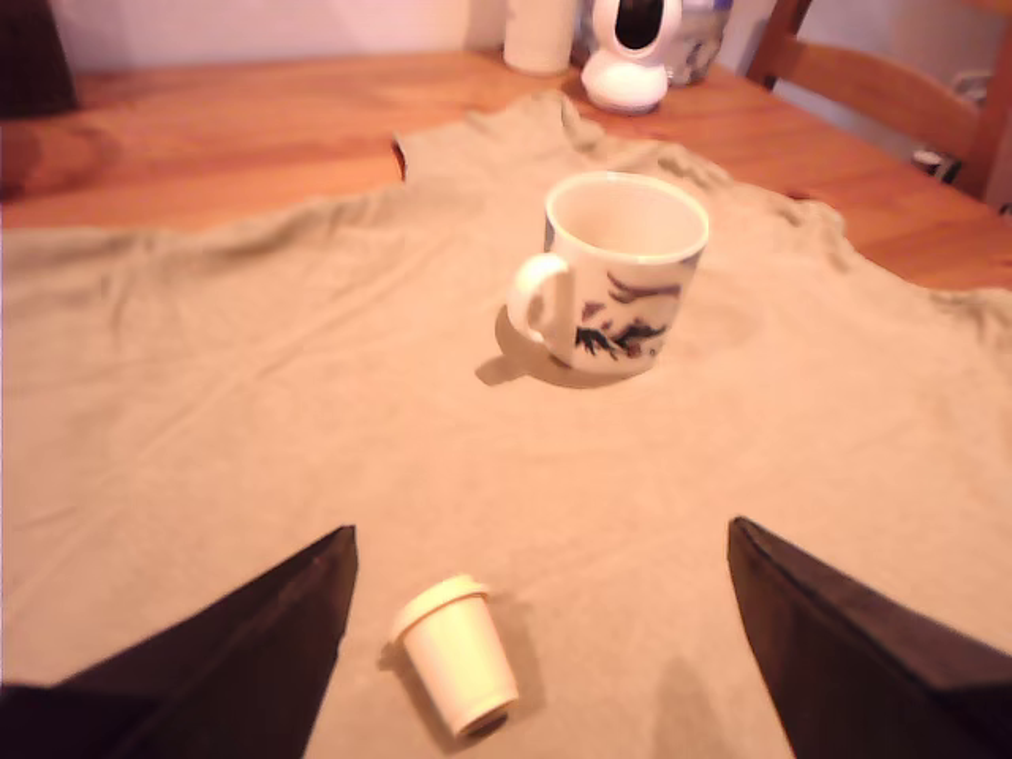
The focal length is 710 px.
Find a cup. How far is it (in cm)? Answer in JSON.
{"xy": [598, 299], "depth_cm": 34.4}
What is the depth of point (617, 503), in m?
0.316
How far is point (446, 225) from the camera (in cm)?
47.7
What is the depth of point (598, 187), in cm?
38.1
